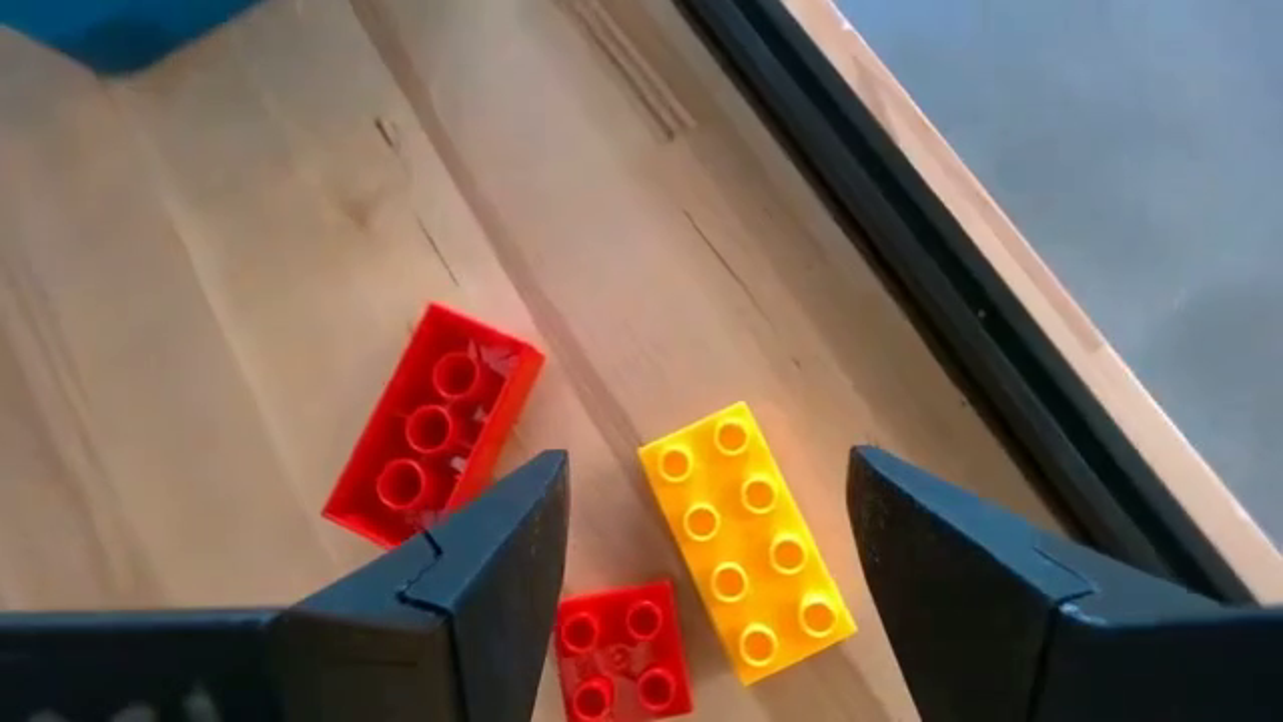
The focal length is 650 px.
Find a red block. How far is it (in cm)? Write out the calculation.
Location: (425, 454)
Endpoints: (382, 544), (490, 327)
Apparent span = √((490 − 382)² + (544 − 327)²) = 242 px
Actual span ≈ 6.3 cm
Distance = focal length × actual span ÷ apparent span = 650 × 6.3 ÷ 242 = 16.9 cm
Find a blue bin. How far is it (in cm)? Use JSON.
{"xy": [117, 33], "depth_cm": 21.5}
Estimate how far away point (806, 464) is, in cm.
18.4
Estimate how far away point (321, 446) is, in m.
0.191
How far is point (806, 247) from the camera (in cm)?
19.7
